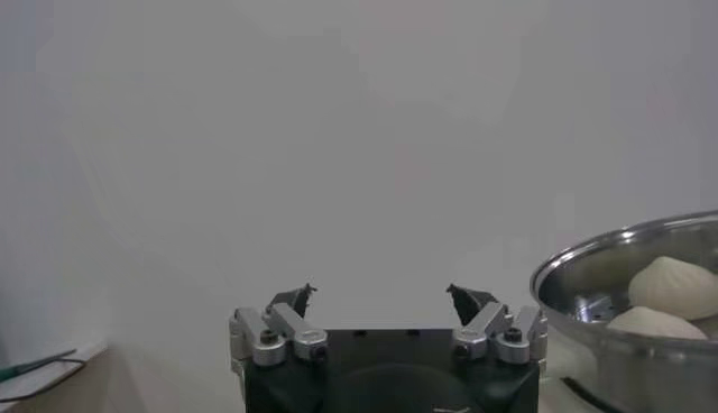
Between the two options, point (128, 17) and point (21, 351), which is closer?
point (128, 17)

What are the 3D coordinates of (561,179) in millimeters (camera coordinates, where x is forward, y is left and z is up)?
(587, -321, 47)

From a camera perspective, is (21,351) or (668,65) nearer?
(668,65)

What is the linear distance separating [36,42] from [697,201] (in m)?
1.070

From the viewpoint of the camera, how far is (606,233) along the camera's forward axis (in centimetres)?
44.0

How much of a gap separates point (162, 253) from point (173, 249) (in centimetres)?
2.0

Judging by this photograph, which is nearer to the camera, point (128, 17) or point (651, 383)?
point (651, 383)

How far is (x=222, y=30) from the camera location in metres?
0.560

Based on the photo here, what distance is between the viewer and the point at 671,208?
0.592 metres

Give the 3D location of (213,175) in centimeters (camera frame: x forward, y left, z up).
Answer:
(59.0, 23.5, 5.2)

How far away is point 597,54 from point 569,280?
368 millimetres

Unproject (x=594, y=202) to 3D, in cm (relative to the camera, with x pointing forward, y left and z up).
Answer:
(59.2, -37.7, 0.9)

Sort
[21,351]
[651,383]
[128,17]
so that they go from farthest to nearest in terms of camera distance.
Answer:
1. [21,351]
2. [128,17]
3. [651,383]

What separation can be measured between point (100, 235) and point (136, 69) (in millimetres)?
274

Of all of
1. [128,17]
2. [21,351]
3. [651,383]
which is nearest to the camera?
[651,383]

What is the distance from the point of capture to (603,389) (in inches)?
11.28

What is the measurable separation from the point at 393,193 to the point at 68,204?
0.528 meters

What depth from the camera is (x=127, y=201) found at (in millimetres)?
595

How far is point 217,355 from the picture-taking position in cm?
63.1

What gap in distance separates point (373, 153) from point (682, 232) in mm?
399

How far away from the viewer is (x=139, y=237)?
60.3 cm

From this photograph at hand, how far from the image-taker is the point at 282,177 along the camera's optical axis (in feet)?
1.936

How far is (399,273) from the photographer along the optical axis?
612 mm
